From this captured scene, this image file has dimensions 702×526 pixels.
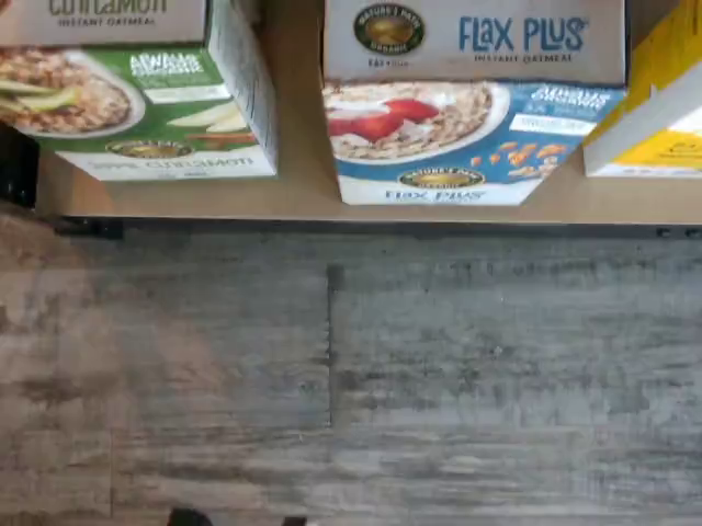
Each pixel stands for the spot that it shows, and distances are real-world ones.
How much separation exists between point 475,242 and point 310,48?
0.199 metres

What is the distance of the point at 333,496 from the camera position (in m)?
0.532

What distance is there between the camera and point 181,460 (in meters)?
0.538

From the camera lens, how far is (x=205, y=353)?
542 mm

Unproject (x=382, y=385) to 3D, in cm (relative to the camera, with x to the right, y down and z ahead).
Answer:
(1.8, 8.9, 53.5)

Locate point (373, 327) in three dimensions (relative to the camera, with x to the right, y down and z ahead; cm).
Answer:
(1.1, 4.3, 53.9)

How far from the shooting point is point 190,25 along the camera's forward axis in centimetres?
26.9

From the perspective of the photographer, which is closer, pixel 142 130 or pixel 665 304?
pixel 142 130

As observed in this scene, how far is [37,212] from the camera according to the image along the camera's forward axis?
441 millimetres

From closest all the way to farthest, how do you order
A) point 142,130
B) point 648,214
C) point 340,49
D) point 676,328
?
point 340,49 < point 142,130 < point 648,214 < point 676,328

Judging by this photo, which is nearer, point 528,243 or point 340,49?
point 340,49

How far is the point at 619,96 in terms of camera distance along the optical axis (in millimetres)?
268

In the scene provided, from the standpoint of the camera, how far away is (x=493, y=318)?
537mm

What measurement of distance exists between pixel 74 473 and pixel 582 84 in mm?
486

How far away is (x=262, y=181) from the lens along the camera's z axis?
0.468 meters

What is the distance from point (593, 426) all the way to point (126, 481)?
0.378 meters

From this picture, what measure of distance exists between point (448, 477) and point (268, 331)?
186 millimetres

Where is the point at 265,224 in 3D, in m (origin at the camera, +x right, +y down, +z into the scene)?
(-0.070, -0.038, 0.489)

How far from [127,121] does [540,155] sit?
0.696 feet

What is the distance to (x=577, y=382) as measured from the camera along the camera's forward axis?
532 mm

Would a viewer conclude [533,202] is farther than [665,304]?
No

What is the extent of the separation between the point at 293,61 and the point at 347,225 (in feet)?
0.401

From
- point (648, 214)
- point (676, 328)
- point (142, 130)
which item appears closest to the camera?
point (142, 130)
